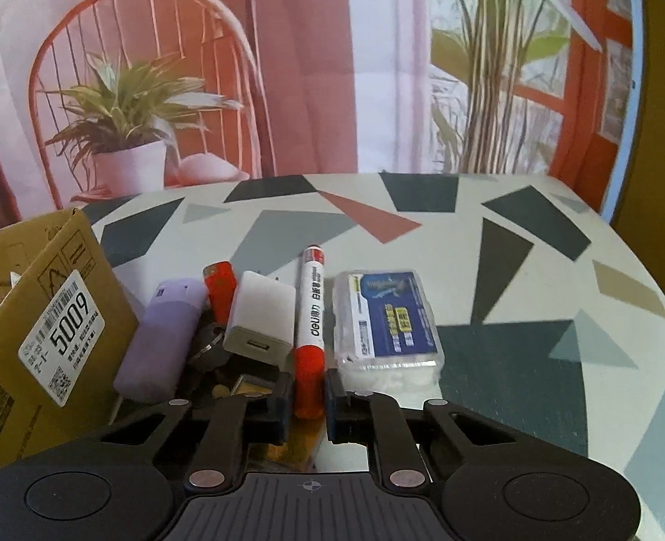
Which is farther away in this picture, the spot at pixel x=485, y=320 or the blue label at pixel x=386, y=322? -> the spot at pixel x=485, y=320
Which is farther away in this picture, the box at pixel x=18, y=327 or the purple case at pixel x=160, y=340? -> the purple case
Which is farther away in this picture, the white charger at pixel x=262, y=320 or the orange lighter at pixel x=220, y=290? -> the orange lighter
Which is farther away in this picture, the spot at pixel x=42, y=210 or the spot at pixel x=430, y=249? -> the spot at pixel x=42, y=210
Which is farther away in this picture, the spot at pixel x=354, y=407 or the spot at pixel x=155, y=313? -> the spot at pixel x=155, y=313
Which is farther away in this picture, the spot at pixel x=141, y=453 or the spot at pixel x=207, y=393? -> the spot at pixel x=207, y=393
